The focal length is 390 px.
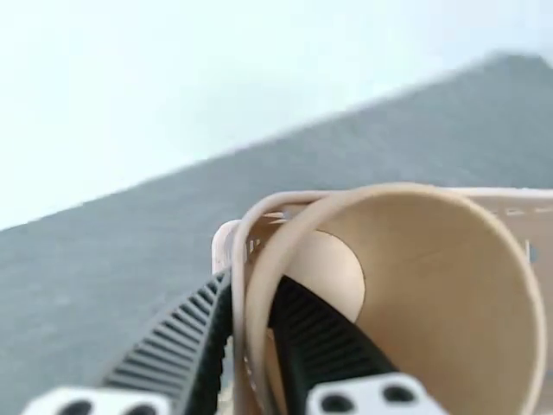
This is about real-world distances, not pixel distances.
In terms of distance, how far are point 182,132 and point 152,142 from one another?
3.3cm

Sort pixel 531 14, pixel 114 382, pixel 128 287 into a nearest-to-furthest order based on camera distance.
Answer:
pixel 114 382, pixel 128 287, pixel 531 14

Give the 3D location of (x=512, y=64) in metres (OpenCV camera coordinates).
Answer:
(0.312, -0.179, 0.503)

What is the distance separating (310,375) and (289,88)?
0.407 meters

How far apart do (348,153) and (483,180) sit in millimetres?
150

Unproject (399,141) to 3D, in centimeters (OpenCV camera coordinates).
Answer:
(14.5, -7.0, 43.9)

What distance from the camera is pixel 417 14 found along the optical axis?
1.687ft

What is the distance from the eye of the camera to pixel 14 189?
391 mm

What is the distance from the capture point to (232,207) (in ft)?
1.273

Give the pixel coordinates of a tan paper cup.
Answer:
(415, 295)

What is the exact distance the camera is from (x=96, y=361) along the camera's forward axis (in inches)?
13.06

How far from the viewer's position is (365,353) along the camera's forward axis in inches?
3.47

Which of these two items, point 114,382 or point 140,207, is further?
point 140,207

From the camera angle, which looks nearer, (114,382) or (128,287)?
(114,382)

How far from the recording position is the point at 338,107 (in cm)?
44.9

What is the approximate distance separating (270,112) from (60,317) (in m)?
0.289

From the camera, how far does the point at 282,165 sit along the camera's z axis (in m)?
0.412

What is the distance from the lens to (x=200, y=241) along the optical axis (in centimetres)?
37.3
